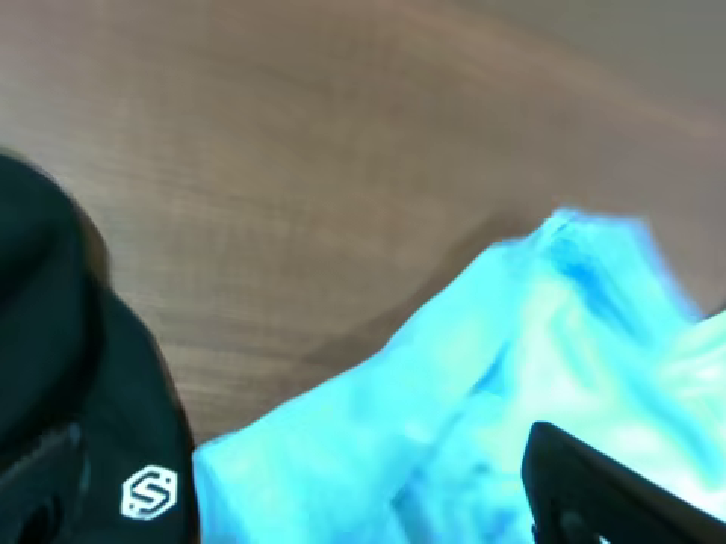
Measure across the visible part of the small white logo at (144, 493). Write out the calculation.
Actual span ≈ 1.7 cm
Endpoints: (123, 493), (176, 493)
Apparent span = 176 − 123 = 53 px
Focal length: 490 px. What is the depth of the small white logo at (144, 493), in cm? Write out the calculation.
Distance = focal length × actual span ÷ apparent span = 490 × 1.7 ÷ 53 = 15.7 cm
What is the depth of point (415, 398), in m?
0.21
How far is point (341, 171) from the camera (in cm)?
24.9
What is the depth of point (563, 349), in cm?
24.7
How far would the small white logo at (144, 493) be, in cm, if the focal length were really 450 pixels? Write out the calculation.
Distance = focal length × actual span ÷ apparent span = 450 × 1.7 ÷ 53 = 14.4 cm
